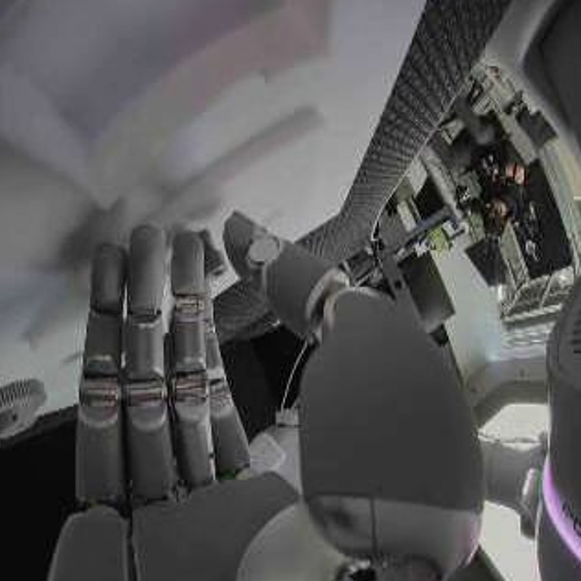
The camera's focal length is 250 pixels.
Is pixel [442, 302] in excess of 0.6 m from the lens? Reply YES or NO.
YES
From this vantage point, how far off is pixel [306, 197]? No need to be exact. Tell me briefly.
That's 0.18 m.
I'd like the distance from the camera to pixel [322, 148]. No need to be exact. Tell me briefly.
It's roughly 0.13 m from the lens.
What distance separates pixel [148, 399] from the camera? No need to be exact. Tell me briefly.
0.07 m.
how far is it pixel [306, 197] to pixel [280, 122]
No need to be exact. Tell me briefly.
Best guess: 0.08 m.
Distance from camera to pixel [48, 309]: does it exceed 0.06 m? Reply YES or NO.
YES
Work out how far pixel [48, 309] is from pixel [442, 302]. No need to be exact. Tell me briefly.
1.54 m
